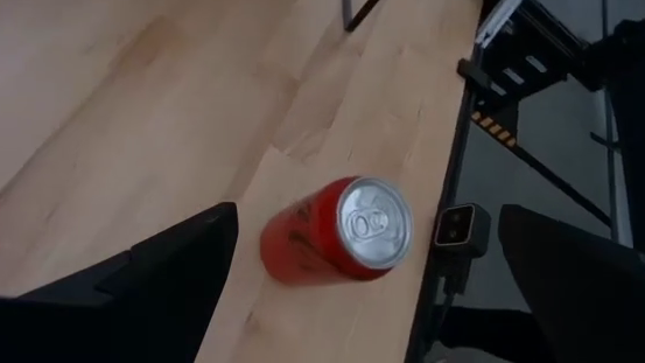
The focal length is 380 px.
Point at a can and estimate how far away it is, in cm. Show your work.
Position in the image: (336, 239)
Edges: (332, 183), (340, 282)
Apparent size = √((340 - 332)² + (282 - 183)²) = 99 px
Actual size ≈ 5.9 cm
Depth = focal length × actual size / apparent size = 380 × 5.9 / 99 = 22.6 cm
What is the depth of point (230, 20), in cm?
36.6
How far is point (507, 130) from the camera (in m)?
1.980
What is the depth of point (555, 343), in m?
0.084
